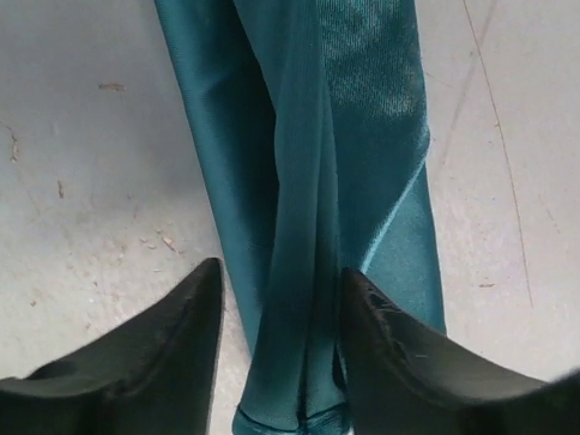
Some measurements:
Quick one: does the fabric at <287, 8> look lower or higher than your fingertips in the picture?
higher
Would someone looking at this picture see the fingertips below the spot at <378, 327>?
no
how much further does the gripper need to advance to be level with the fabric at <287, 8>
roughly 4.8 cm
